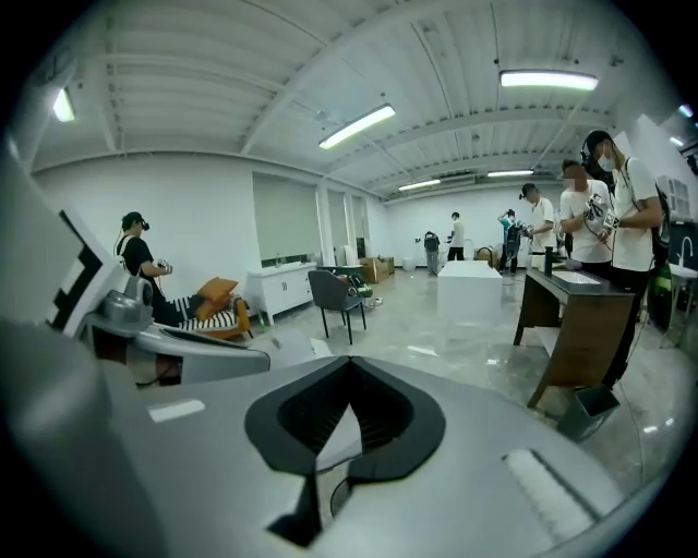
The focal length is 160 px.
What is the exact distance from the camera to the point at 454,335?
4.966 feet

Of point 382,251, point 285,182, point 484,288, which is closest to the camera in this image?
point 484,288

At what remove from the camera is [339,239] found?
4.321m

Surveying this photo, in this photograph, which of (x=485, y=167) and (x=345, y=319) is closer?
(x=345, y=319)

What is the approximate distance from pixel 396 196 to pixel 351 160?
278.9 centimetres

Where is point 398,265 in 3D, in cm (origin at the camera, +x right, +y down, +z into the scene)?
(170.1, -41.8, 586.9)

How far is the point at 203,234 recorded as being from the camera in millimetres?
1821

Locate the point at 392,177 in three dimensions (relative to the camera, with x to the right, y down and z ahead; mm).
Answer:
(1118, -2776, 4122)

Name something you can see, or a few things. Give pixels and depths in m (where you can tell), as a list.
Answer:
- white cabinet (281, 287): 2.360 m
- white sheet (337, 436)
- dark chair (333, 293): 1.494 m
- grey bin (588, 411)
- dark desk (572, 326)

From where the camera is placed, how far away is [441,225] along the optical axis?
4.653m

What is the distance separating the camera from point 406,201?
5071mm

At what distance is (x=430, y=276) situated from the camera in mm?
4308

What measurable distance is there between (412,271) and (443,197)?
8.295 ft

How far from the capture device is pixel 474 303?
1608 millimetres

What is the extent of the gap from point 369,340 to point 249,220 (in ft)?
8.279

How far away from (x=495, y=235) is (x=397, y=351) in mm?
4675

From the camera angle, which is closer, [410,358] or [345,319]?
[410,358]

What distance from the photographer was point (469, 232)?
4196 millimetres
